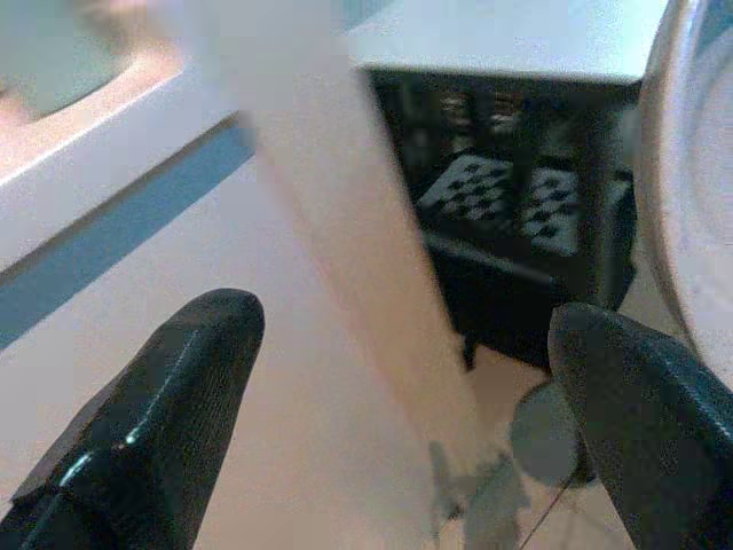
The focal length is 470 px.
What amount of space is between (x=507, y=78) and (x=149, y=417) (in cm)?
37.9

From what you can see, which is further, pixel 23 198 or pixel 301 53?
pixel 301 53

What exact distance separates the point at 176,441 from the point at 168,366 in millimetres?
11

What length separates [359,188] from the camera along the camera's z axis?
0.424 metres

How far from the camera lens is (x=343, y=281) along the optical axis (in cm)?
46.5

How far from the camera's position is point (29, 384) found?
31.5cm

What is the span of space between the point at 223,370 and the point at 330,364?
1.425 feet

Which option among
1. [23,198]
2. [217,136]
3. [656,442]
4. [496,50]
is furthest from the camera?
[496,50]

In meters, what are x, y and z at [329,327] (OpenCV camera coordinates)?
(-0.043, 0.050, 0.483)

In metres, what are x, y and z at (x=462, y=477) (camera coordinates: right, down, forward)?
(0.175, 0.380, 0.896)

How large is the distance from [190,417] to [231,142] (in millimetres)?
296

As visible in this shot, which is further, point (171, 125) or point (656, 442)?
point (171, 125)

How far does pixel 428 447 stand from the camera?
765 millimetres

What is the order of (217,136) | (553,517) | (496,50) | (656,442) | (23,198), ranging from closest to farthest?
(656,442), (23,198), (217,136), (496,50), (553,517)

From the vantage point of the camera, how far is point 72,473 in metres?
0.055

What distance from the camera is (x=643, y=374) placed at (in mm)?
74

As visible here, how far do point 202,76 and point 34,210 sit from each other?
0.417 feet

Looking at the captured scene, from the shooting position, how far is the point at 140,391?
0.065 m

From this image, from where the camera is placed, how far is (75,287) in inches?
12.08

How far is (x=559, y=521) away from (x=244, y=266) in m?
0.745

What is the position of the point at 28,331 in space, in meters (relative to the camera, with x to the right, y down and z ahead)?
(-0.220, 0.034, 0.300)

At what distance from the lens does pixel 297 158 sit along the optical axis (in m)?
0.370

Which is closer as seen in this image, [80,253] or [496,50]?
[80,253]
